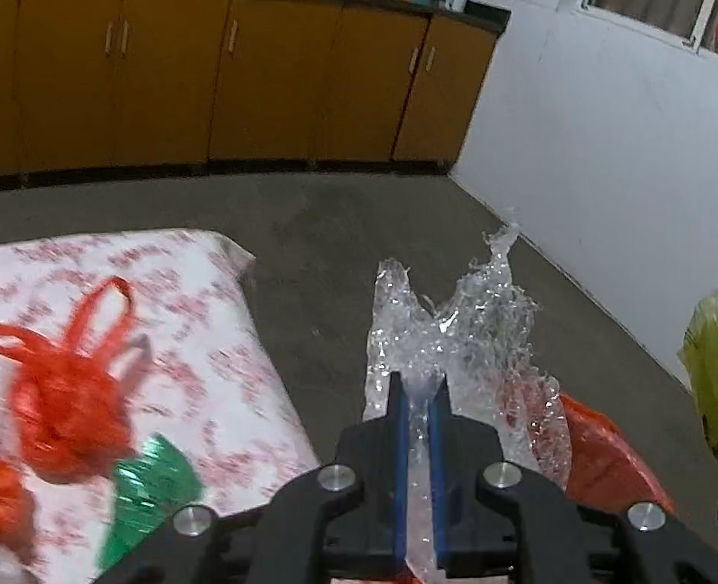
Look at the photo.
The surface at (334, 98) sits 67 inches from the camera.
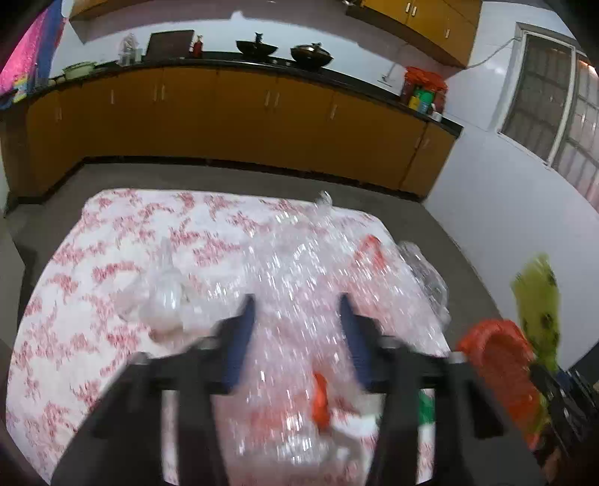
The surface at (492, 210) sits 47 inches from the camera.
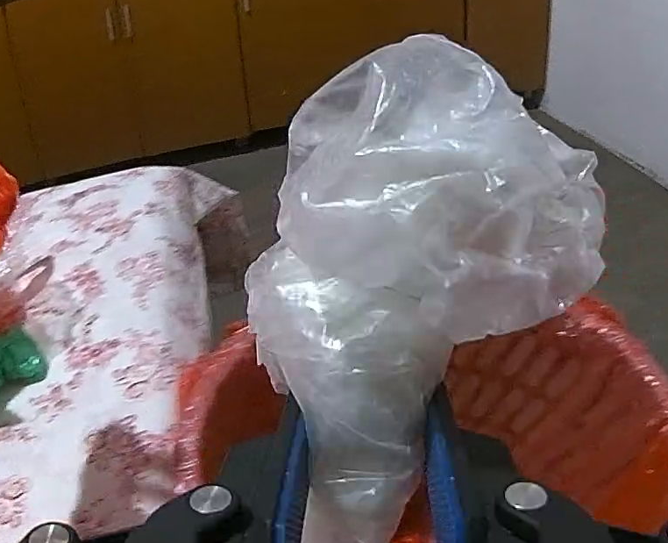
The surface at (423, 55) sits 4 inches from the camera.
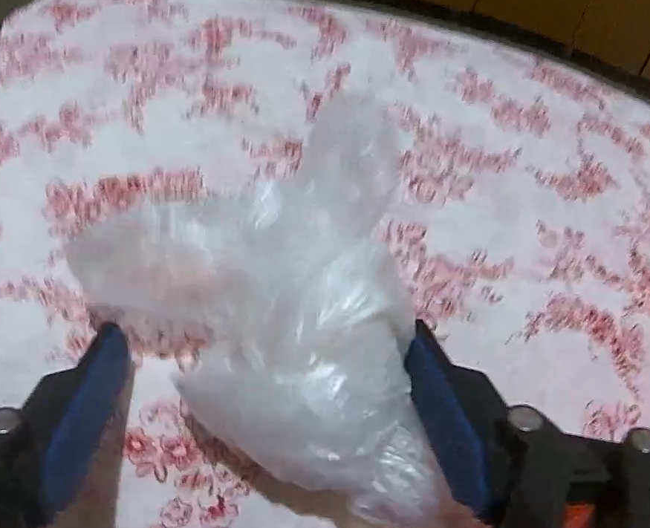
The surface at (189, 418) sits 5 inches from the camera.
